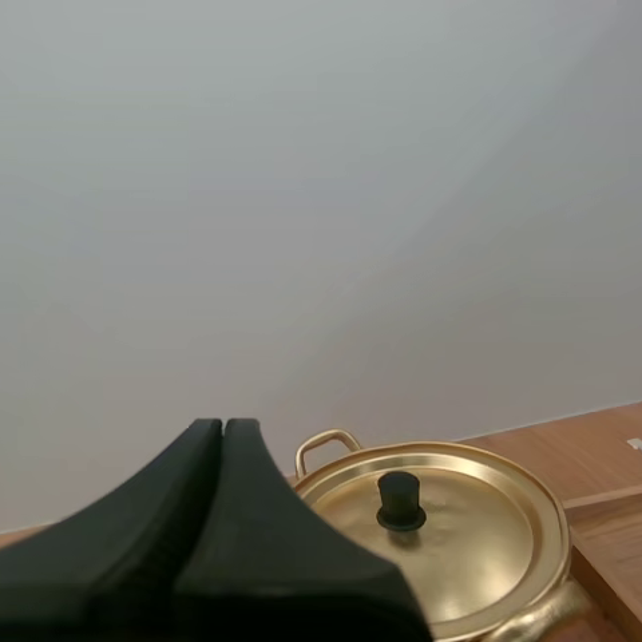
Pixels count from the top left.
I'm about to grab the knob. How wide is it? It's about 0.8 inches across.
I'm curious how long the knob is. My estimate is 1.3 inches.
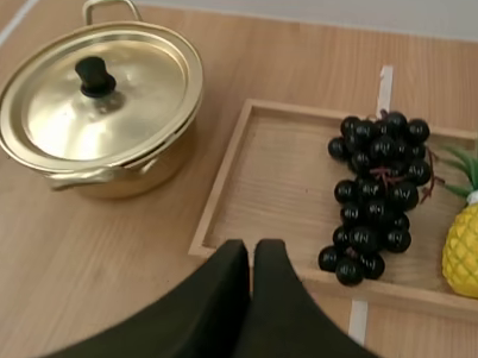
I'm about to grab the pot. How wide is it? It's about 6.5 inches across.
